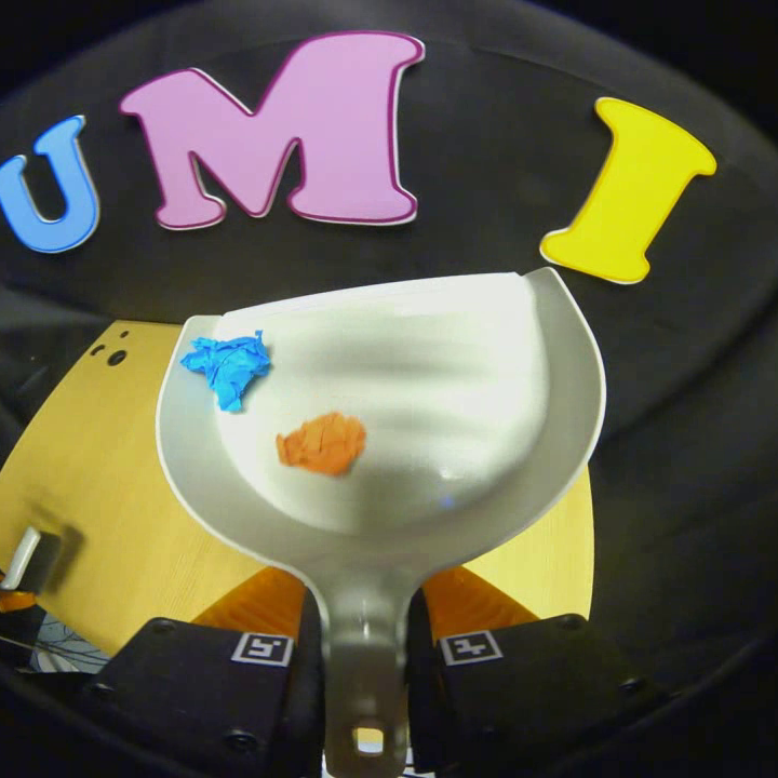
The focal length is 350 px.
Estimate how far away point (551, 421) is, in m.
0.143
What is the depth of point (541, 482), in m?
0.121
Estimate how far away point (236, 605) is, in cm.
8.6
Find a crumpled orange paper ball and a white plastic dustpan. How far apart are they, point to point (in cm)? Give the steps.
Crumpled orange paper ball: at (323, 442), depth ≈ 17.2 cm
White plastic dustpan: at (425, 390), depth ≈ 17.3 cm
Offset across the image ≈ 5.9 cm
Depth offset = 17.3 - 17.2 = 0.1 cm
Distance = sqrt(offset across the image^2 + depth offset^2) = sqrt(5.9^2 + 0.1^2) = 5.9 cm
